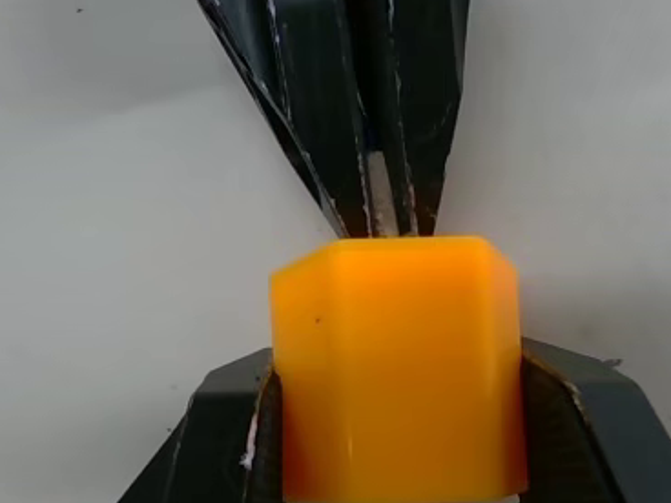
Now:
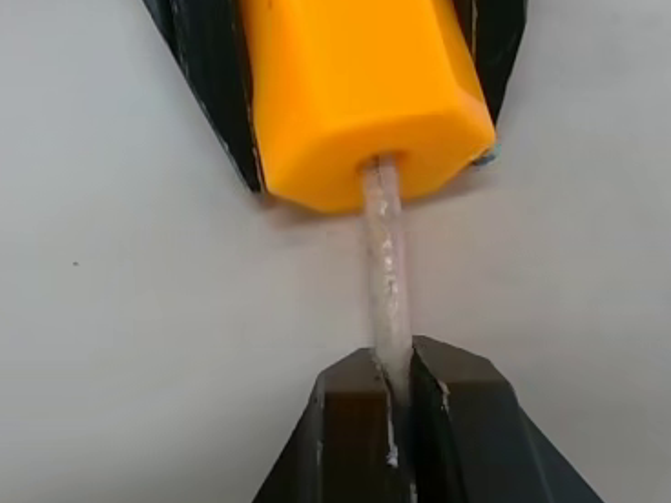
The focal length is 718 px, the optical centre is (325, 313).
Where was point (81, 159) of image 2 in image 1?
[180, 323]
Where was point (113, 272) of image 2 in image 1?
hidden
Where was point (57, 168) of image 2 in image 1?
[156, 330]
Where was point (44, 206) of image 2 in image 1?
[141, 369]
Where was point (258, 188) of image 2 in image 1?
moved
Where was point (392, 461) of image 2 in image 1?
on the gripper
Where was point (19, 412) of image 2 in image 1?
out of view
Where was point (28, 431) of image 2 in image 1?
out of view
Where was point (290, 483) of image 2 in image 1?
on the gripper
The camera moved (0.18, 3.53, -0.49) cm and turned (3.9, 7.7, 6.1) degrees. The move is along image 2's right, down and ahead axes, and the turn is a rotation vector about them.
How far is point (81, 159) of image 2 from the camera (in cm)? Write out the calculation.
Same point in image 1: (180, 323)
Lens distortion: small
Without the rotation = (180, 323) rotated by (-3.9, -7.7, -6.1) degrees = (80, 395)
Shift in y = 395 - 159 = 236 px
Pixels from centre = 395 - 313 = 82 px
Depth = (focal length * move down - pixels from centre * move ahead) / shift = (718 * 3.53 - 82 * (-0.49)) / 236 = (2534.54 - (-40.18)) / 236 = 2574.72 / 236 = 10.9 cm
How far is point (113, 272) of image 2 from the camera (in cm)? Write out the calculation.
Same point in image 1: hidden, so can't triangulate
Depth by eye: about 10.5 cm
